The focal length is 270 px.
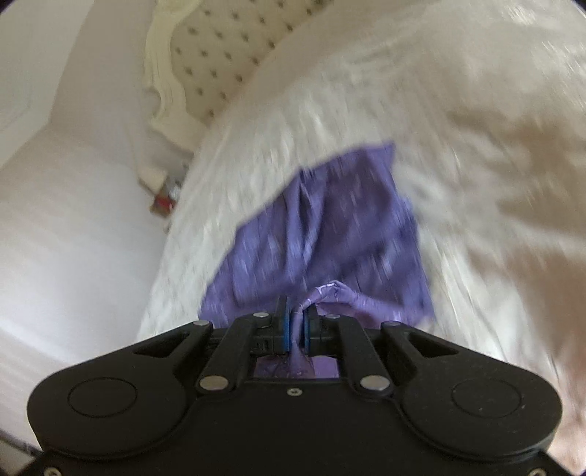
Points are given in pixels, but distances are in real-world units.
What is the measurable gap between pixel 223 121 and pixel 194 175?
0.373 meters

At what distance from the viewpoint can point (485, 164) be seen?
247mm

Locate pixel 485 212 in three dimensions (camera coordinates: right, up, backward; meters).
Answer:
(0.198, 0.032, -0.237)

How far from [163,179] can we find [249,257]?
5.611 ft

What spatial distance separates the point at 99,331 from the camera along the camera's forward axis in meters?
1.327

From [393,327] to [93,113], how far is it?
2.392 meters

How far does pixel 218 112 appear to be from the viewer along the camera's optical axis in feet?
5.501

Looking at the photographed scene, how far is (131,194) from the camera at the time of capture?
186.2cm

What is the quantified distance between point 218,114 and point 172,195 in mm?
676

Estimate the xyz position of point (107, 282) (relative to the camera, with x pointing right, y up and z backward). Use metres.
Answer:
(-1.254, -0.262, -1.497)

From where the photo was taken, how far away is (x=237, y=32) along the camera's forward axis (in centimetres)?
128.2

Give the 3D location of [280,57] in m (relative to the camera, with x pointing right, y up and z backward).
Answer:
(-0.085, 1.008, -1.241)

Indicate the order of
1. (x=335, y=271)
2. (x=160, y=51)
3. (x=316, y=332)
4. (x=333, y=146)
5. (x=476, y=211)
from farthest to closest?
(x=160, y=51)
(x=333, y=146)
(x=335, y=271)
(x=476, y=211)
(x=316, y=332)

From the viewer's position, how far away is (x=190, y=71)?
1.436 meters

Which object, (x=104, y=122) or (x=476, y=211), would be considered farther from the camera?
(x=104, y=122)

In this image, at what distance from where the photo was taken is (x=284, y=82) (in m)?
1.071

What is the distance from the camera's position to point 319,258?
371 millimetres

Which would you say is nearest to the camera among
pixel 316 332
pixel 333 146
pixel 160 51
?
pixel 316 332

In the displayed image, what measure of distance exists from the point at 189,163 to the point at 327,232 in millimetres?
1891

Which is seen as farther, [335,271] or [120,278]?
[120,278]

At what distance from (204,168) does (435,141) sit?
130.6 centimetres

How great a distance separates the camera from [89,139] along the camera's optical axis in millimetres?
1659
